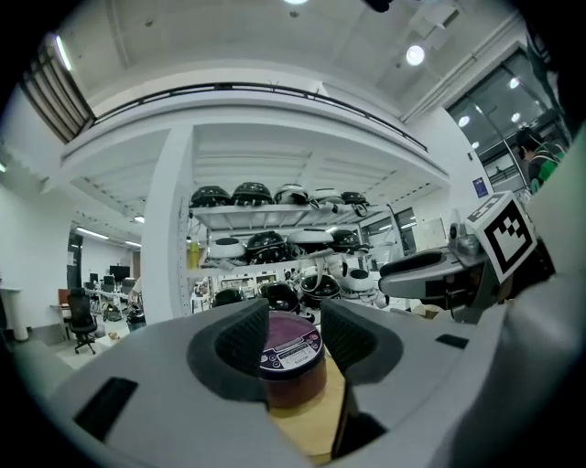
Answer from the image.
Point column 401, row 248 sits 1.27 meters from the camera.
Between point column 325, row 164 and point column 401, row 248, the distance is 1.63 meters.
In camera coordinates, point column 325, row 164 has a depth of 2.07 meters.
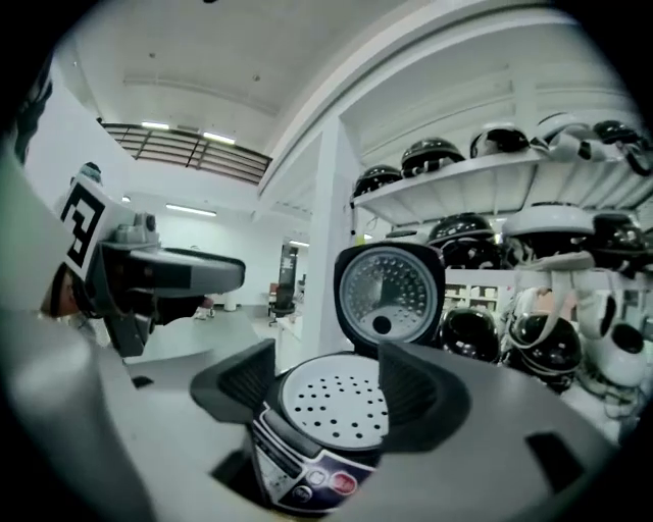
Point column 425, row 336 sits 0.27 meters from the camera.
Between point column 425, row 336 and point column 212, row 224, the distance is 4.44 meters.
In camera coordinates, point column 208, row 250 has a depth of 3.23 meters.
